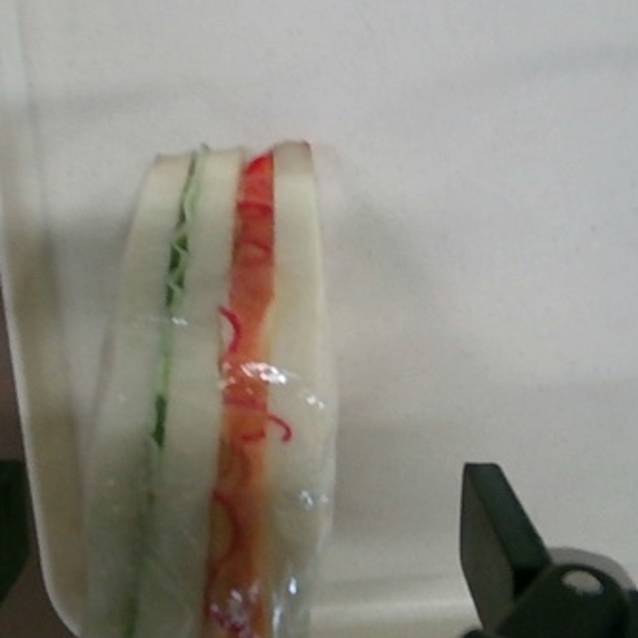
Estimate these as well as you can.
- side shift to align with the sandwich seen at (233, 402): Left by 0.4 cm.
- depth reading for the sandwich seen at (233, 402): 16.4 cm.
